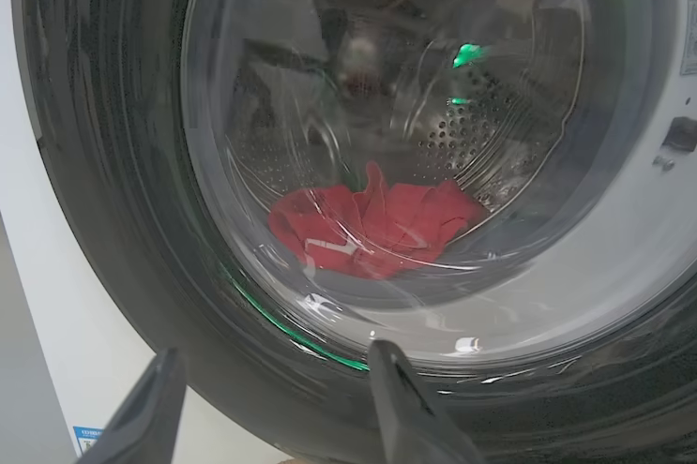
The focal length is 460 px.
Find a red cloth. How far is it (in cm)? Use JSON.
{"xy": [372, 232], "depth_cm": 37.5}
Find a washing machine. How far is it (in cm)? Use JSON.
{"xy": [510, 157], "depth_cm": 34.0}
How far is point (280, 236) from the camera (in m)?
0.357
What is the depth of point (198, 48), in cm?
28.0
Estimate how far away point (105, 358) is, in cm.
39.1
